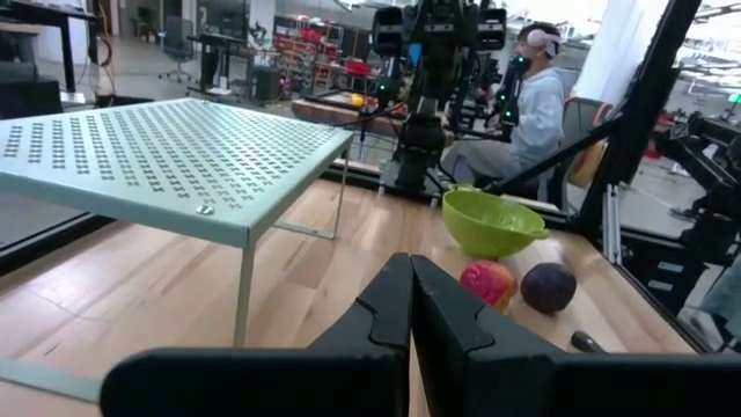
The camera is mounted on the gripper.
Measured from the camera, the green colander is 50 cm away.
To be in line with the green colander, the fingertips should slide 13 cm right.
